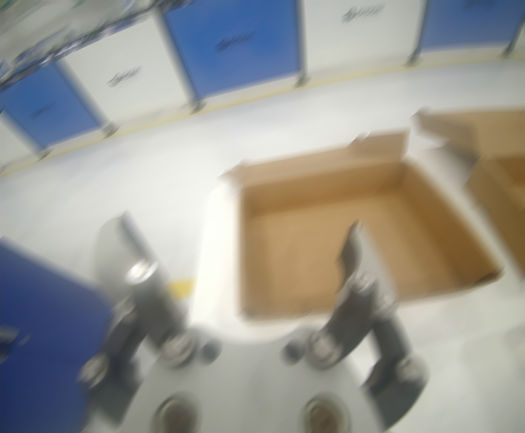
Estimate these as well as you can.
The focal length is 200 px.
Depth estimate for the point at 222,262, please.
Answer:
1.2 feet
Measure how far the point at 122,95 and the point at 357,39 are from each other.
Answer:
10.9 feet
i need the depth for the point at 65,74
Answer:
8.1 feet
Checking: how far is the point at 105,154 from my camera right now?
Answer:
8.8 feet
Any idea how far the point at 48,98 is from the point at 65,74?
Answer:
1.8 feet
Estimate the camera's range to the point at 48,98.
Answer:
8.8 feet
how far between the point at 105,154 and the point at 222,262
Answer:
10.6 feet
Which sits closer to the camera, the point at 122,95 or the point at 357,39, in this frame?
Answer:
The point at 357,39
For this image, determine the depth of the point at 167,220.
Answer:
5.2 feet
